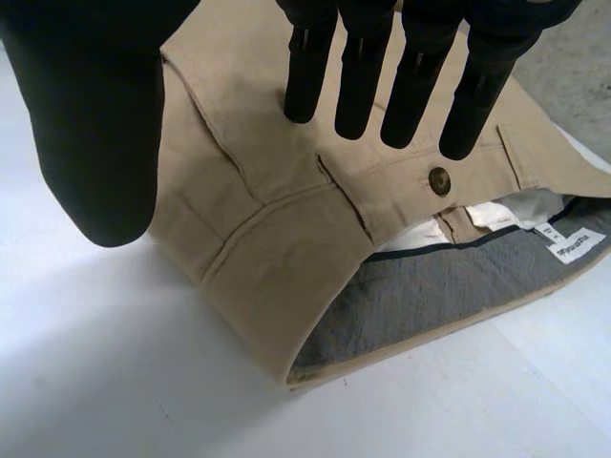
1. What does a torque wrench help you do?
It helps you tighten a bolt or nut to a set torque.
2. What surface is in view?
It is a smooth white surface, like a tabletop.
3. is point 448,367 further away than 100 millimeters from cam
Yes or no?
yes
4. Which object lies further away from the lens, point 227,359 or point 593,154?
point 593,154
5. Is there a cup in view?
No, there is no cup in view.
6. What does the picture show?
A black robotic hand is held over a pair of tan trousers lying on a white surface.
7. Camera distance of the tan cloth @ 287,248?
180 millimeters
